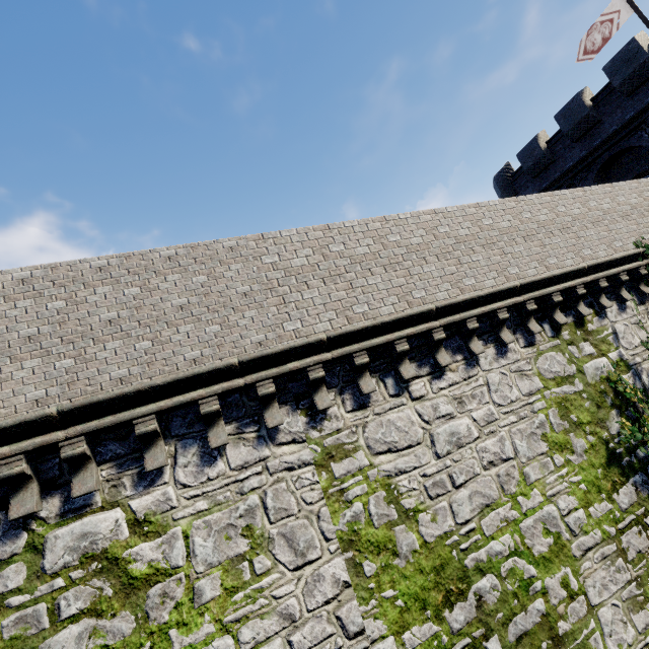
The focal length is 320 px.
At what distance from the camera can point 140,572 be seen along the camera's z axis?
16.1ft

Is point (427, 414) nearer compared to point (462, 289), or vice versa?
point (427, 414)

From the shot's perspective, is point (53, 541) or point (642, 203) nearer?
point (53, 541)

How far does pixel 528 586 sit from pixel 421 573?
2.34 meters

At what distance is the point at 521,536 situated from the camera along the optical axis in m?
6.62

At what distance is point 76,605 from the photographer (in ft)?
15.1

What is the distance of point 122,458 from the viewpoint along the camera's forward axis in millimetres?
5312

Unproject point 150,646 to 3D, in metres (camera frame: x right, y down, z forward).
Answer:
(-2.50, 4.64, 4.67)

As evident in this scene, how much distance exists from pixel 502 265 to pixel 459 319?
2.18 meters

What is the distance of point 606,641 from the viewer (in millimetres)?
6379

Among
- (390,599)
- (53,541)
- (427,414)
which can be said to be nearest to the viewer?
(53,541)

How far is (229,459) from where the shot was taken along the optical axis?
5715 millimetres

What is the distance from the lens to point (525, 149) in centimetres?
1916

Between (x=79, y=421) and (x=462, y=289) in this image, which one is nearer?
(x=79, y=421)

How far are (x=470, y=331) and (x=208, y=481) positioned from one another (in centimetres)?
629

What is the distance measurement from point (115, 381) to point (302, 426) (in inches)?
129

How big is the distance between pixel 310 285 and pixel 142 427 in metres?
3.90

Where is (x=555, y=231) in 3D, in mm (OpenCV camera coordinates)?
(6626, -2665, 9320)

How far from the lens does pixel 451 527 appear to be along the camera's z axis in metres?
6.32

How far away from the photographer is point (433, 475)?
259 inches

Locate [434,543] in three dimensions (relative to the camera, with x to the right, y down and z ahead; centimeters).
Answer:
(208, 414, 614)

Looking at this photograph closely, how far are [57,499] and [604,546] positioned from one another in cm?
1058

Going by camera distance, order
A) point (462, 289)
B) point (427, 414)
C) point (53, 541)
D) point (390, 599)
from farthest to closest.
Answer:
point (462, 289) > point (427, 414) > point (390, 599) > point (53, 541)
